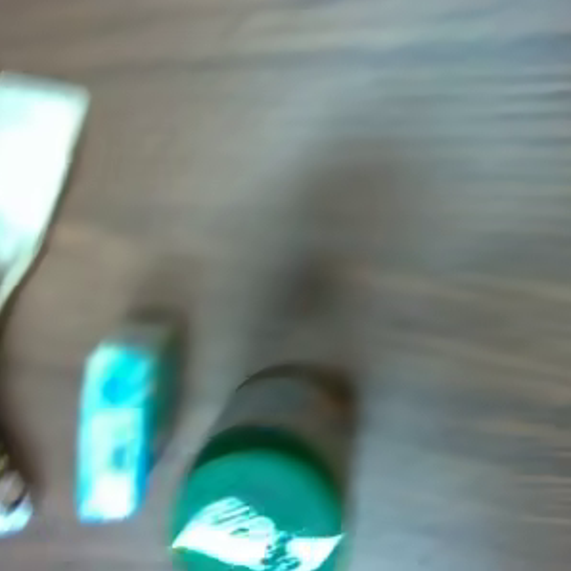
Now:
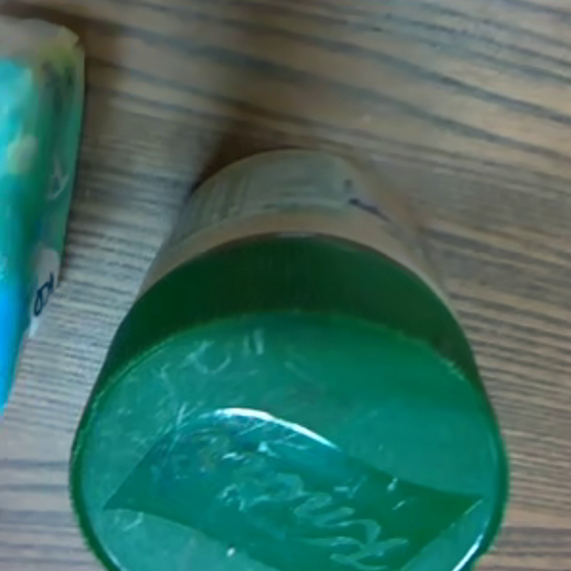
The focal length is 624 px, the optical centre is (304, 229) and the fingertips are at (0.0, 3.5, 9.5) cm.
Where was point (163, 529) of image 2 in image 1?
[199, 556]
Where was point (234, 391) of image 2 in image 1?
[231, 488]
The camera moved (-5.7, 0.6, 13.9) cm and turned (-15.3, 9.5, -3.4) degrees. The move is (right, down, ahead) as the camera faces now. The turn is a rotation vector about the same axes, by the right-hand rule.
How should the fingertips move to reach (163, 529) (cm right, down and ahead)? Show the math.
Same point in image 1: (199, 556)
Lens distortion: small
With the camera's turn undone = (199, 556) rotated by (15.3, -9.5, 3.4) degrees = (90, 365)
Disparity in y = 365 - 529 = -164 px
Pixels from centre = 365 - 229 = 136 px
Depth = (focal length * move down - pixels from centre * move ahead) / disparity = (624 * 0.6 - 136 * 13.9) / (-164) = (374.4 - 1890.4) / (-164) = -1516 / (-164) = 9.2 cm
Right of the camera = (x - centre x) * depth / focal length = (163 - 304) * 9.2 / 624 = -2.1 cm
Down from the camera = (y - centre y) * depth / focal length = (529 - 229) * 9.2 / 624 = 4.4 cm
From the fingertips = (right, down, depth) - fingertips = (-2.1, 4.4, 9.2) - (0.0, 3.5, 9.5) = (-2.1, 0.9, -0.3) cm
If I closed now, would that point be between the fingertips? maybe
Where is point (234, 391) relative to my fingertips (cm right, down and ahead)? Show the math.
Same point in image 1: (231, 488)
Lens distortion: small
With the camera's turn undone = (231, 488) rotated by (15.3, -9.5, 3.4) degrees = (121, 306)
Disparity in x = 121 - 234 = -113 px
Pixels from centre = 121 - 304 = -183 px
Depth = (focal length * move right - pixels from centre * move ahead) / disparity = (624 * (-5.7) - (-183) * 13.9) / (-113) = (-3556.8 - (-2543.7)) / (-113) = -1013.1 / (-113) = 9.0 cm
Right of the camera = (x - centre x) * depth / focal length = (234 - 304) * 9.0 / 624 = -1.0 cm
Down from the camera = (y - centre y) * depth / focal length = (391 - 229) * 9.0 / 624 = 2.3 cm
From the fingertips = (right, down, depth) - fingertips = (-1.0, 2.3, 9.0) - (0.0, 3.5, 9.5) = (-1.0, -1.2, -0.5) cm
If I closed now, would that point be between the fingertips? maybe
